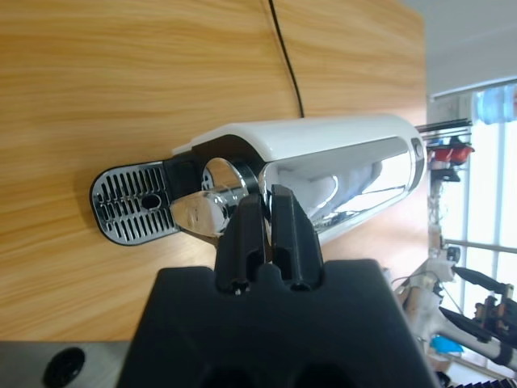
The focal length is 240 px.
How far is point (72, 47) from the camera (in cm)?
22.1
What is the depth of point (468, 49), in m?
1.442
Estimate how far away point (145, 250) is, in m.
0.283
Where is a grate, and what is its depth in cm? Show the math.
Position in the image: (130, 197)
Edges: (122, 166), (141, 242)
Apparent size = sqrt((141 - 122)^2 + (242 - 166)^2) = 78 px
Actual size: about 8.1 cm
Depth = focal length * actual size / apparent size = 240 * 8.1 / 78 = 24.9 cm
